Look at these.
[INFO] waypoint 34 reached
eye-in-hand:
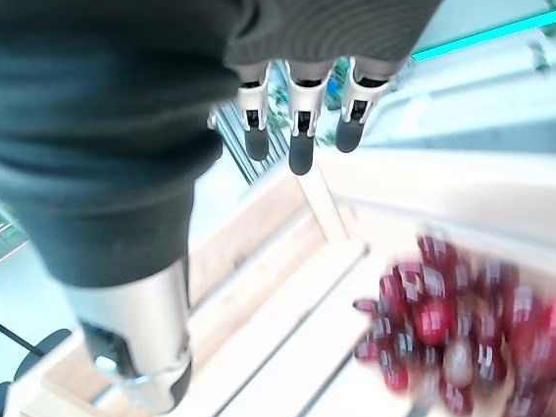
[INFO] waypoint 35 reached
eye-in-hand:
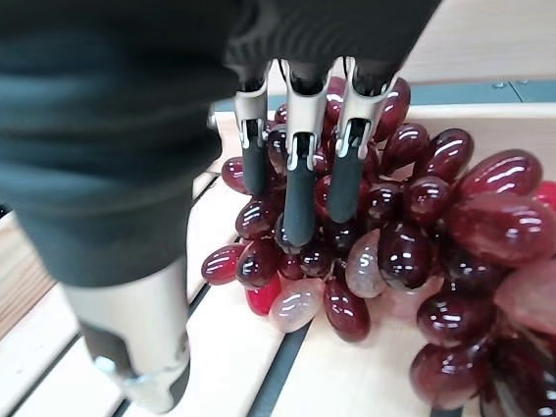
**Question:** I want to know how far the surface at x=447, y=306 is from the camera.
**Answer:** approx. 4.3 inches

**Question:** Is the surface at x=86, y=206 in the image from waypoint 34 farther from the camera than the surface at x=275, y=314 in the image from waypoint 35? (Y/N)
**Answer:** N

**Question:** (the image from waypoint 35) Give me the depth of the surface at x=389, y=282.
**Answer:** approx. 4.5 inches

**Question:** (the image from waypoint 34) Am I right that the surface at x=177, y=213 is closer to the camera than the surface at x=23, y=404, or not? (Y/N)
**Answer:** Y

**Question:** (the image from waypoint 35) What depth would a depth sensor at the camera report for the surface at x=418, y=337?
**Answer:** approx. 5.3 inches

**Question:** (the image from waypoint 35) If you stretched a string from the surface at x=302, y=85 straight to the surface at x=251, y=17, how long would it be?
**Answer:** approx. 2.2 inches

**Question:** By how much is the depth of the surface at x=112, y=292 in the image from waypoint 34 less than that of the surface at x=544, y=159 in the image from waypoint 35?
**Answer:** 3.8 inches

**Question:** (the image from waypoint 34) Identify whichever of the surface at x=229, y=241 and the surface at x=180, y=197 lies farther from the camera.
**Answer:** the surface at x=229, y=241

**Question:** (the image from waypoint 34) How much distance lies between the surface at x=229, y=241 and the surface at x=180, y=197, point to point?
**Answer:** approx. 11.4 inches

